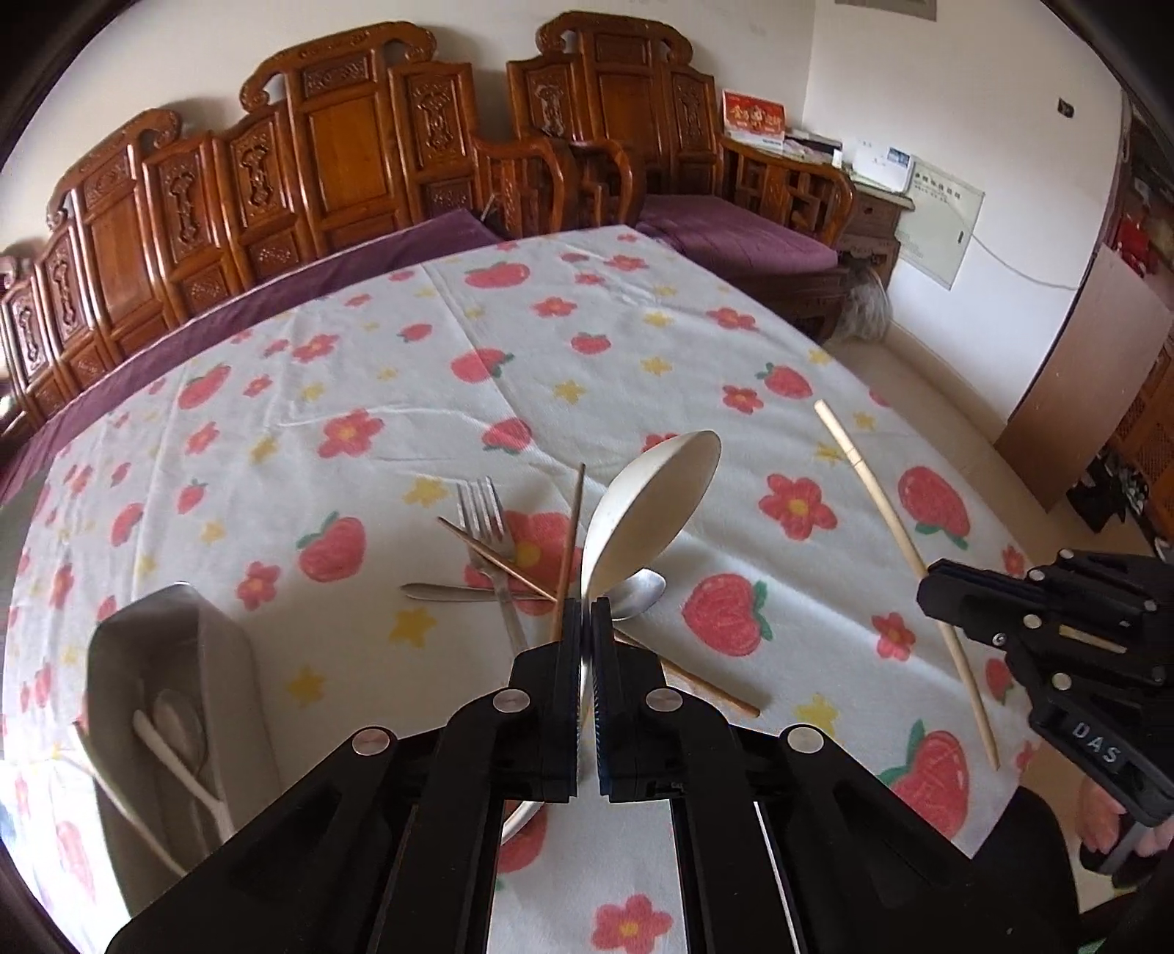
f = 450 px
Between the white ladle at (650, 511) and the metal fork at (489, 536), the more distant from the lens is the metal fork.
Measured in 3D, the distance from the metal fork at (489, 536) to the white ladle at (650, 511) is 15 centimetres.
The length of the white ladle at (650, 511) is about 6 centimetres.
